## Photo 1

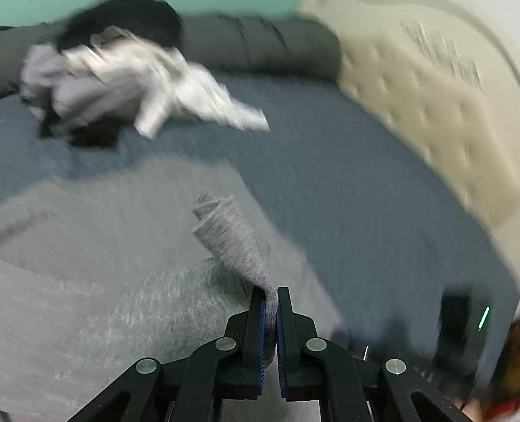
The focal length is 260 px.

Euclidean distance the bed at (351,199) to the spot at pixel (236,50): 0.607 m
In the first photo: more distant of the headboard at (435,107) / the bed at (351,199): the headboard
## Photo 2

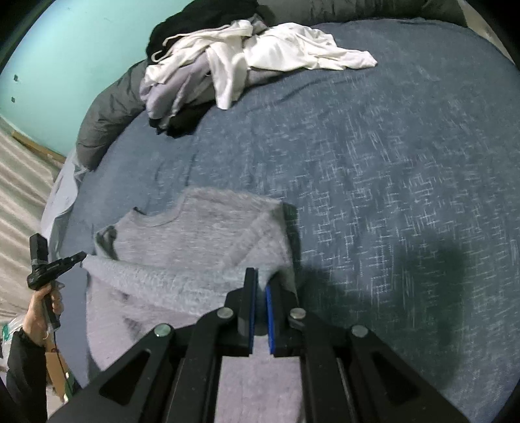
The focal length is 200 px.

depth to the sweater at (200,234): 0.208 m
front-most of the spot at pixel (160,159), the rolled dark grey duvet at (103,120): the spot at pixel (160,159)
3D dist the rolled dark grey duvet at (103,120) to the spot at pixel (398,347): 1.039 m
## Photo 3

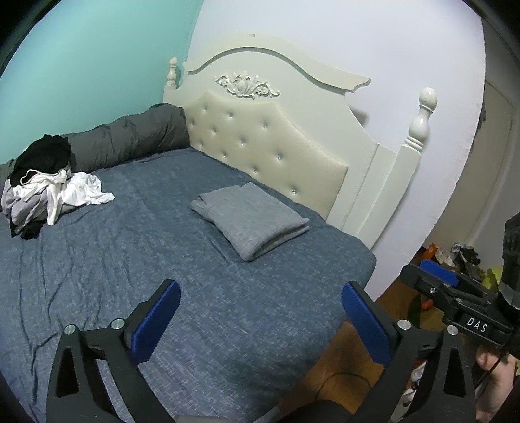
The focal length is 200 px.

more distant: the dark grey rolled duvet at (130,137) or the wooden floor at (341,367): the dark grey rolled duvet
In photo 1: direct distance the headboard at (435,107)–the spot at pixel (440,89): 0.070 m
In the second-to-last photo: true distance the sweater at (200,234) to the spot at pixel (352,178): 0.161 m
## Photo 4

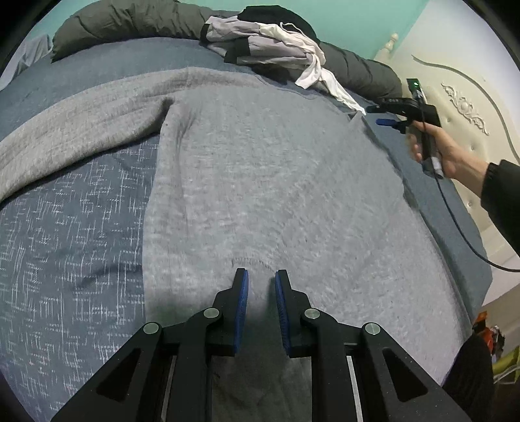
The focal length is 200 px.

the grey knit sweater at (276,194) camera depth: 0.194 m
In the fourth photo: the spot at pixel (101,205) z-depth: 0.125 m
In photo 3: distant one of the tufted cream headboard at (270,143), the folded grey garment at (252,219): the tufted cream headboard
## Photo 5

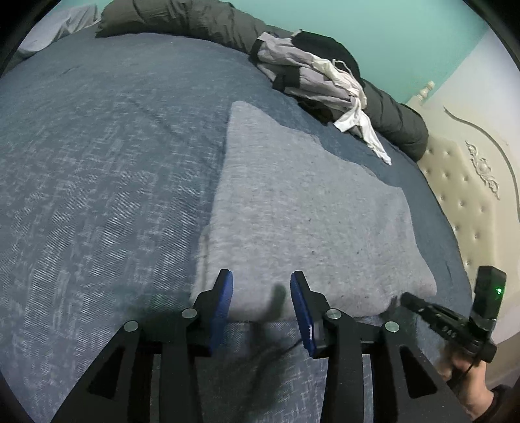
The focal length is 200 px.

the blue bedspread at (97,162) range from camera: 0.146 m
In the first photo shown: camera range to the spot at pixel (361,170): 0.596 m
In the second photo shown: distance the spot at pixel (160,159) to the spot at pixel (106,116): 0.577 m
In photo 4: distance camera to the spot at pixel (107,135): 0.142 m
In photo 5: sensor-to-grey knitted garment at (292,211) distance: 0.217 m
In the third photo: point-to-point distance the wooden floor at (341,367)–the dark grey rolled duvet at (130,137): 1.481 m
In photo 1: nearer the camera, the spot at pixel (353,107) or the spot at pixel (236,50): the spot at pixel (236,50)
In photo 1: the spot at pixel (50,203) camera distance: 0.272 m
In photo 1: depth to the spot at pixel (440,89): 0.627 m
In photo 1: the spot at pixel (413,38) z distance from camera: 0.637 m
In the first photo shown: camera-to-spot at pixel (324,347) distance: 0.074 m
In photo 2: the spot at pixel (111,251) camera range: 0.301 m
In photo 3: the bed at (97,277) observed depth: 0.356 m
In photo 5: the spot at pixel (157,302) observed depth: 0.131 m
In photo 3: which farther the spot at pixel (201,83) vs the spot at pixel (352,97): the spot at pixel (201,83)
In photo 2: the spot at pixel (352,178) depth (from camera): 0.163 m
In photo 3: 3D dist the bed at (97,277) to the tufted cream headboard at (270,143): 0.723 m
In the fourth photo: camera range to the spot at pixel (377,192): 0.266 m
